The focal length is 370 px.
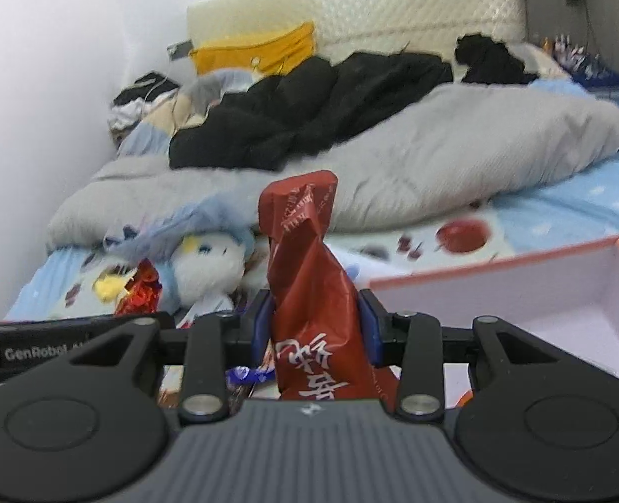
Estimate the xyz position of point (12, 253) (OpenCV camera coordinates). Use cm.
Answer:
(-113.0, 4.7, 108.0)

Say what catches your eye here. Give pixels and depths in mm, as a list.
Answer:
- twisted dark-red plastic snack bag (307, 280): 129 mm

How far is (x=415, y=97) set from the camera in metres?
0.817

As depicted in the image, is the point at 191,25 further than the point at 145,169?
Yes

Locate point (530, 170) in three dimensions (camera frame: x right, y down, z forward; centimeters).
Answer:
(41.5, -14.1, 59.4)

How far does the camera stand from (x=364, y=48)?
165.3 centimetres

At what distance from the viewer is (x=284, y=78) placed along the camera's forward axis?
2.992ft

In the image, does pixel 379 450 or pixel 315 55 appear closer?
pixel 379 450

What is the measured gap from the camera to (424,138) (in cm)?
71.3

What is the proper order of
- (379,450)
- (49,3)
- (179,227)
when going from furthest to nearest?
(49,3), (179,227), (379,450)

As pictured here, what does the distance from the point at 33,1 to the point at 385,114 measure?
1.648 m

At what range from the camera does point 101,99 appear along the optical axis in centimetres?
163.8

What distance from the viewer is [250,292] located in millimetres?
605

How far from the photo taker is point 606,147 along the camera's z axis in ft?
1.981

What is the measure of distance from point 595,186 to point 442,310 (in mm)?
493

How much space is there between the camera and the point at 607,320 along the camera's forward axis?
38.0 centimetres

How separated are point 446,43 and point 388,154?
4.367 ft

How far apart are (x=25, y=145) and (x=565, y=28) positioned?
2749mm
